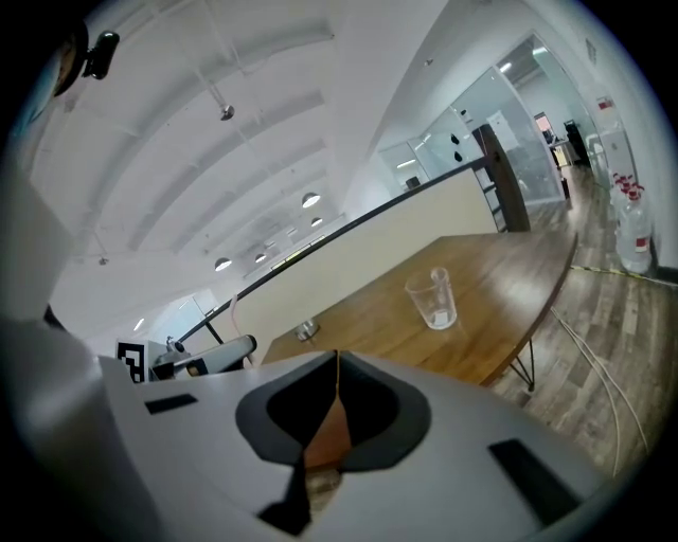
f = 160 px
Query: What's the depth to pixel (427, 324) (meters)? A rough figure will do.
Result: about 0.31 meters
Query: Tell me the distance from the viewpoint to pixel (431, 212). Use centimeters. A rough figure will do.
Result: about 74 centimeters
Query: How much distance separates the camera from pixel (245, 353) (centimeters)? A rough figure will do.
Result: about 16 centimeters
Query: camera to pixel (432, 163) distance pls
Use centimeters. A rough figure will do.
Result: about 328 centimeters
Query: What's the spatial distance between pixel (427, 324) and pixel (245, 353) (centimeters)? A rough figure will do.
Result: about 33 centimeters
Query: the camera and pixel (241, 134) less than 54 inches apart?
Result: no
